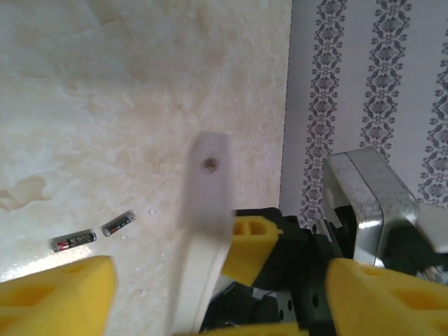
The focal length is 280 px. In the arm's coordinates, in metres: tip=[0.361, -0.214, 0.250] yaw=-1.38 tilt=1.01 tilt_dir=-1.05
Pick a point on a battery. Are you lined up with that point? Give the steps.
Battery: pixel (77, 239)
Where the gripper would land if it went straight down: left of the image
Error right in the image ≈ 0.069 m
Error up in the image ≈ -0.073 m
Image right, in the arm's axes = (cos(yaw), sin(yaw)) = (cos(-1.38), sin(-1.38)) = (0.190, -0.982)
Image up, in the arm's axes = (-sin(yaw), cos(yaw)) = (0.982, 0.190)
Move = error right × image right + error up × image up = 0.069 × (0.190, -0.982) + (-0.073) × (0.982, 0.190) = (-0.059, -0.082) m
Goal = tip + move = (0.361, -0.214) + (-0.059, -0.082) = (0.302, -0.296) m
Length of the move = √((-0.059)² + (-0.082)²) = 0.101 m
Lined up (within 0.02 m)? 0.101 ≥ 0.02, so no
